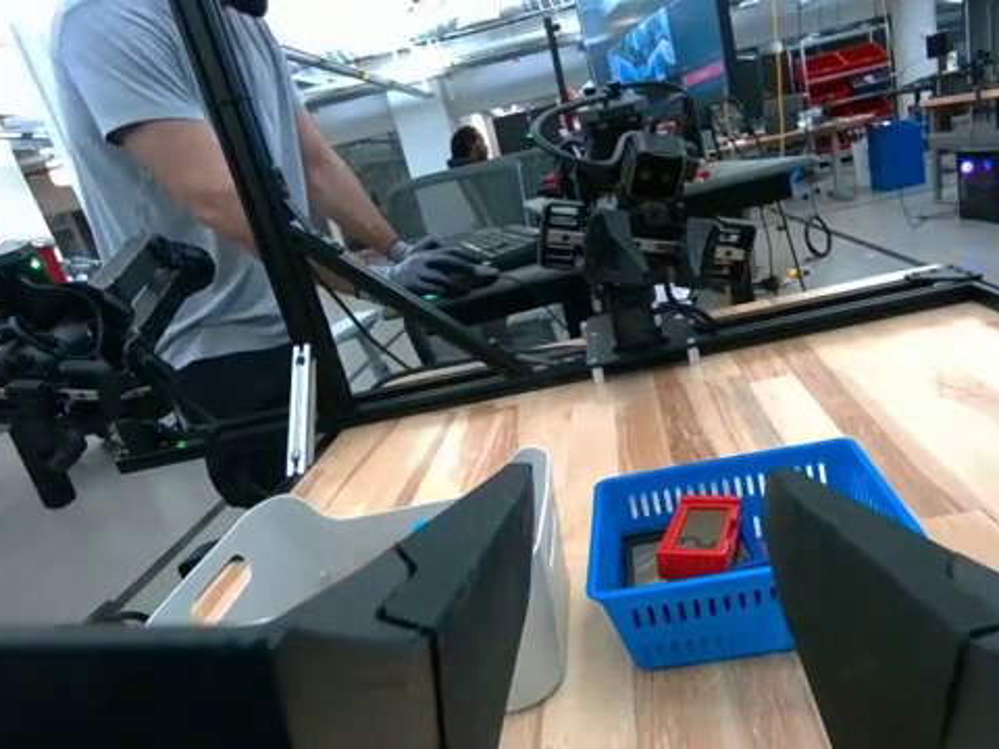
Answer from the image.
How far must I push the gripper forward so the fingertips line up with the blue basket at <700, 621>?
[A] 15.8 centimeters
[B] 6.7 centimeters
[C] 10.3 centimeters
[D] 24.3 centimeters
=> A
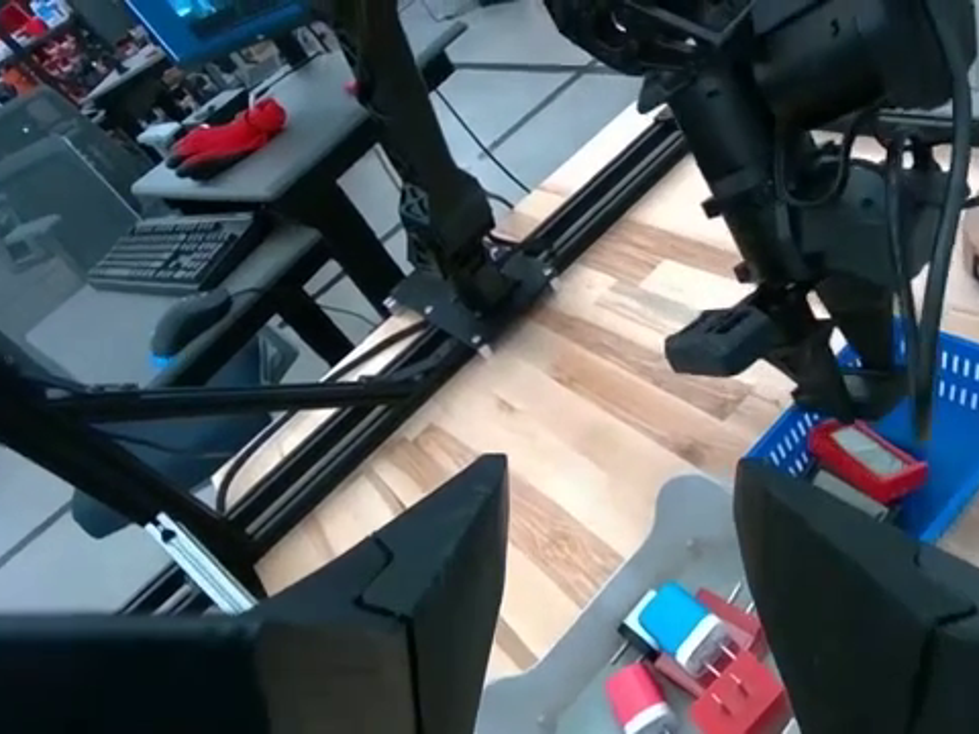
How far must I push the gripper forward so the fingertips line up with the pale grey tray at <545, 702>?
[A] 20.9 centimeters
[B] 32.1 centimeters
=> A
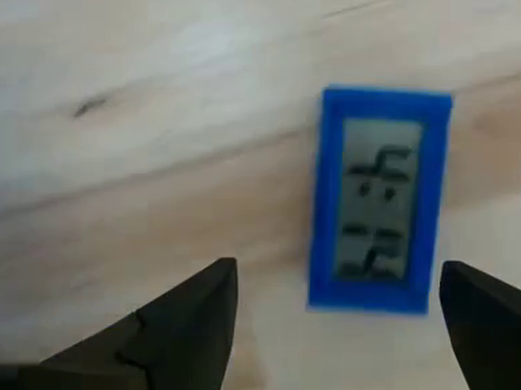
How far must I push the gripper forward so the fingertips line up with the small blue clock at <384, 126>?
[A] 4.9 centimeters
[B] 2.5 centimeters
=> B
